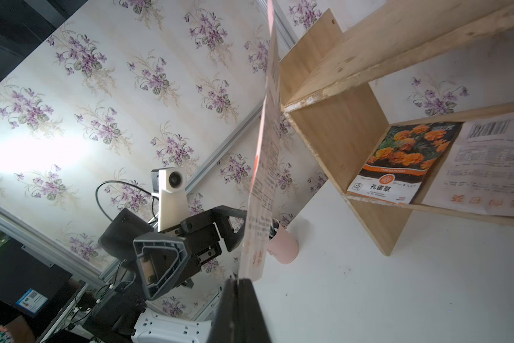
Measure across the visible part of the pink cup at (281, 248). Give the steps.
Actual size: about 9.2 cm
Edges: (275, 258), (292, 235)
Size in the image = sqrt((292 - 275)^2 + (258 - 235)^2) = 29 px
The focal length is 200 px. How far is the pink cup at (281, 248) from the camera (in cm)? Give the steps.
Depth = focal length * actual size / size in the image = 200 * 9.2 / 29 = 63.4 cm
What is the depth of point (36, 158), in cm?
58.3
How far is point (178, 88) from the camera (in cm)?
66.3
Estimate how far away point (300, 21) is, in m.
0.64
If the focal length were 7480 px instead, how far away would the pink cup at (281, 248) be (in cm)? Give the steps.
Depth = focal length * actual size / size in the image = 7480 * 9.2 / 29 = 2373.0 cm
